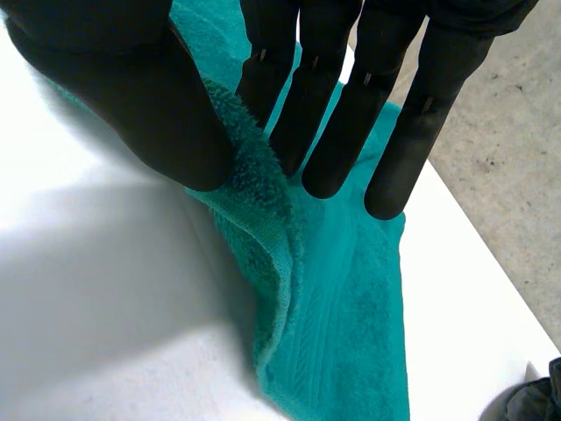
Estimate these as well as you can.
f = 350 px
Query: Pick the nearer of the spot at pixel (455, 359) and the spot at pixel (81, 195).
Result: spot at pixel (81, 195)
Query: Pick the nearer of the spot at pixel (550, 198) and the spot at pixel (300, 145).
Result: spot at pixel (300, 145)
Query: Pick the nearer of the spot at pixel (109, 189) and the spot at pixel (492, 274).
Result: spot at pixel (109, 189)
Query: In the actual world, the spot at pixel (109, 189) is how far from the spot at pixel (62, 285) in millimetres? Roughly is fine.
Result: 47
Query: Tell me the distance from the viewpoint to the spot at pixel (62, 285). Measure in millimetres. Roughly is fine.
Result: 119
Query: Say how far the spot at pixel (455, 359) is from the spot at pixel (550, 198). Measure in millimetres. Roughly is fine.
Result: 376
